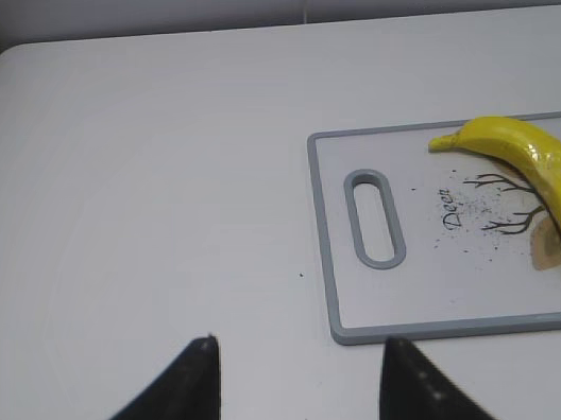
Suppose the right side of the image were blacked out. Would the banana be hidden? yes
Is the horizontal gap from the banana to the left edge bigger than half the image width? yes
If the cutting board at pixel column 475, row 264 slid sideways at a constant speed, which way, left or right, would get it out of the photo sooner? right
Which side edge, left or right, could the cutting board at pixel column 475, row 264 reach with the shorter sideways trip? right
